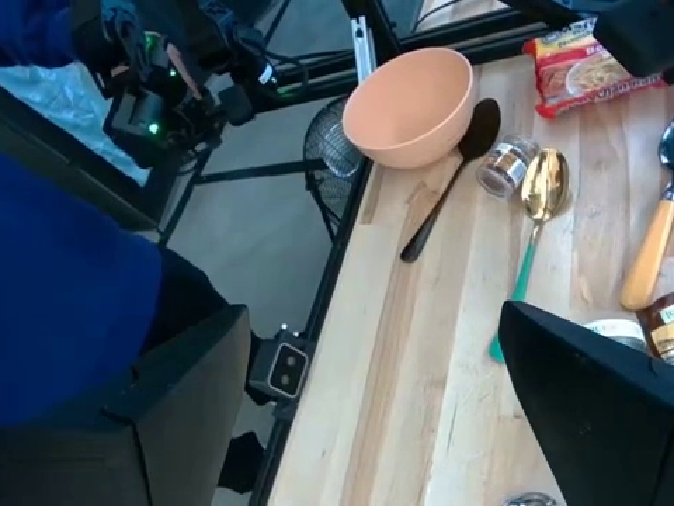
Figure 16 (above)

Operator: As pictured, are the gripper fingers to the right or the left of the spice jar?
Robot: left
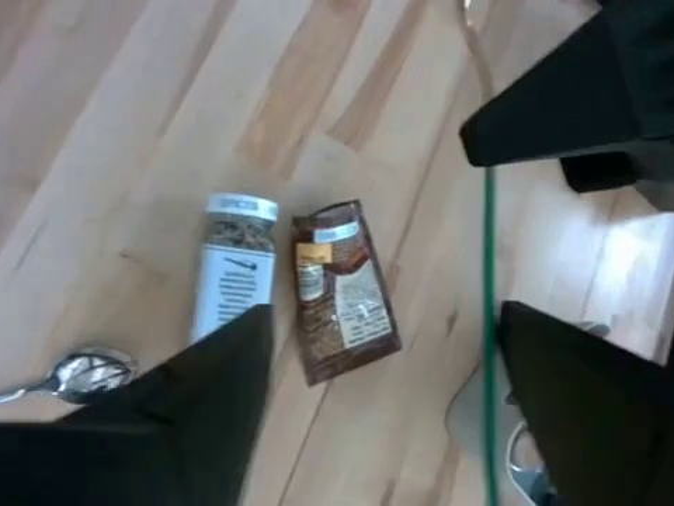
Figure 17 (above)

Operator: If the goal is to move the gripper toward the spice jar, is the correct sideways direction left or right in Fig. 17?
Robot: left
